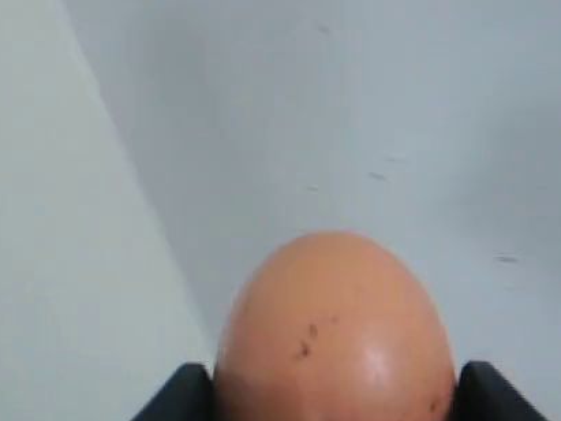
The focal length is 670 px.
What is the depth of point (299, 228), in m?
0.707
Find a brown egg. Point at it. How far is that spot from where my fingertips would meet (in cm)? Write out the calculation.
Where the fingertips would meet: pixel (334, 409), depth ≈ 12.0 cm
Brown egg: pixel (335, 372), depth ≈ 9.7 cm
Forward = object depth − fingertip depth = 9.7 − 12.0 = -2.3 cm
Right of the fingertips ≈ 0.0 cm
Down from the fingertips ≈ -1.1 cm
Distance = √(forward² + right² + down²) = √((-2.3)² + 0.0² + (-1.1)²) = 2.5 cm
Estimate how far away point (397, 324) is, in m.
0.101
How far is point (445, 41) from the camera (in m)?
0.510
